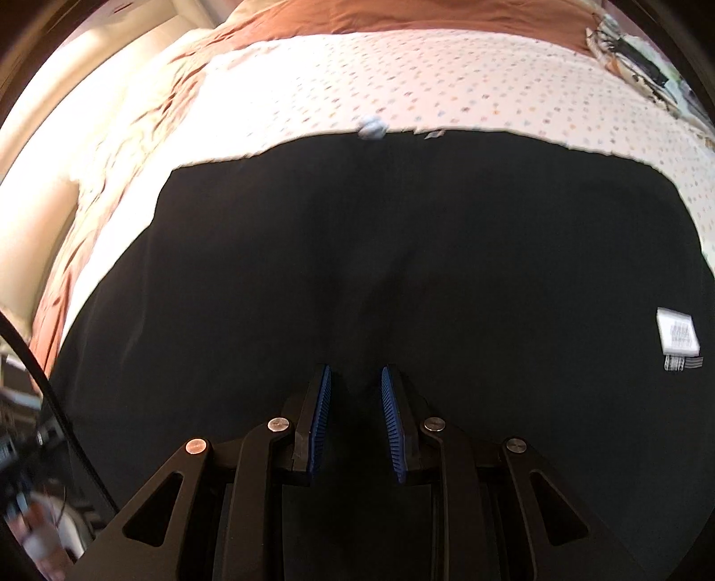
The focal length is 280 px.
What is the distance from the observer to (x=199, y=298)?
14.5cm

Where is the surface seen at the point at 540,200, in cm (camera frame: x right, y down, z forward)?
(9.9, -5.3, 11.4)

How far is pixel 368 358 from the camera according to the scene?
122 mm

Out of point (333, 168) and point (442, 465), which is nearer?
point (442, 465)

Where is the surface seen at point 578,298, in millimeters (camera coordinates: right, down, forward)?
(105, -2, 97)

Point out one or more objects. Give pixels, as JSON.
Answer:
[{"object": "white label", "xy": [677, 331]}]

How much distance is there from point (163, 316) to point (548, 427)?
220 mm

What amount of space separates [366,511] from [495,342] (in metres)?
0.09

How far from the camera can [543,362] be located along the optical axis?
99mm

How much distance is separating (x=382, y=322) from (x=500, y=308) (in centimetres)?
5.4

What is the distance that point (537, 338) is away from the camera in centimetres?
10.1

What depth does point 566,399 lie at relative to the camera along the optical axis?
9.1 centimetres

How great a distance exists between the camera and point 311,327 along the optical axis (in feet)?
0.43

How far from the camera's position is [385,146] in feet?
0.49

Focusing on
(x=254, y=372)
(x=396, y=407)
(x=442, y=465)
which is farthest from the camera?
(x=254, y=372)

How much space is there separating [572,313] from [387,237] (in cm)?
9.6

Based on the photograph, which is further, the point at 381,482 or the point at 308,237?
the point at 308,237

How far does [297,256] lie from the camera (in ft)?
0.45
